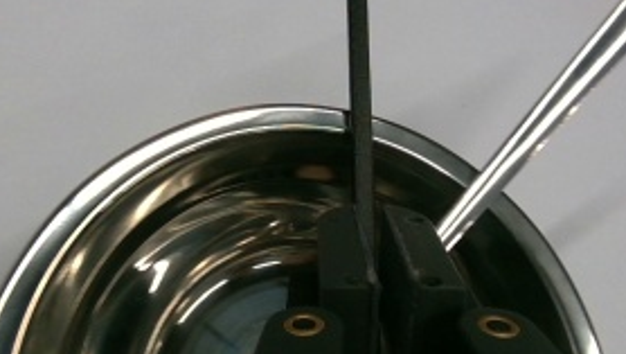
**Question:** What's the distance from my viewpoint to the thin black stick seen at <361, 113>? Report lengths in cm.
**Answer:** Close to 11.8 centimeters.

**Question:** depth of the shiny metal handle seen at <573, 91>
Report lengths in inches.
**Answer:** Depth: 5.0 inches.

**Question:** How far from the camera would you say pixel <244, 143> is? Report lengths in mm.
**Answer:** That's 127 millimeters.

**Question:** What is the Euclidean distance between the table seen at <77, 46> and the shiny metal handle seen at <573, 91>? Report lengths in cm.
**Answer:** Somewhere around 17.1 centimeters.

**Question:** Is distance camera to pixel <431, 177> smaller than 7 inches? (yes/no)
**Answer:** Yes.

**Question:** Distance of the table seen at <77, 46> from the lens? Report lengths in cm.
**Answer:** It's 19.1 centimeters away.

